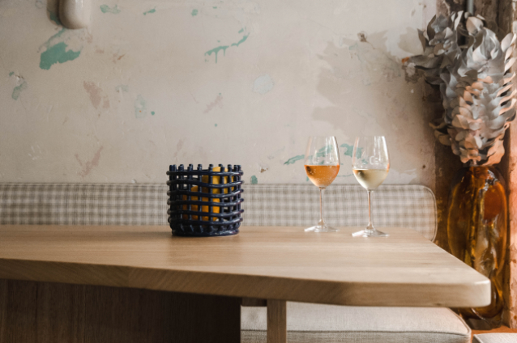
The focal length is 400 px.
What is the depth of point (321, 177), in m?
1.016
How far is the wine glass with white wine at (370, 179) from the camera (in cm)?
96.7
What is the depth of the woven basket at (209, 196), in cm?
95.8
